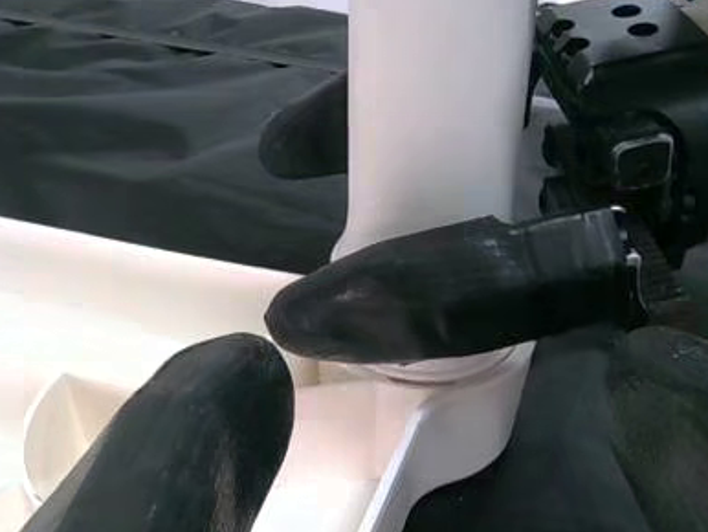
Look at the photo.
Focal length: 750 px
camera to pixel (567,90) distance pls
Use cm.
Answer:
About 15.2 centimetres from the camera.
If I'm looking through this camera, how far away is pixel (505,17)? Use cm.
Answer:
14.9 centimetres.
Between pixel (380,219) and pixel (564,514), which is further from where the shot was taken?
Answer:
It would be pixel (564,514).
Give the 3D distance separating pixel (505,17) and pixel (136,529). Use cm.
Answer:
Straight line: 12.3 centimetres.
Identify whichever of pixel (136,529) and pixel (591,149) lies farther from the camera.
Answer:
Pixel (591,149), by depth.
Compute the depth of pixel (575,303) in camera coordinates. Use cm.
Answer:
Maybe 14.0 centimetres.
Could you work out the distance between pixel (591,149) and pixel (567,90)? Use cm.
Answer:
About 1.3 centimetres.
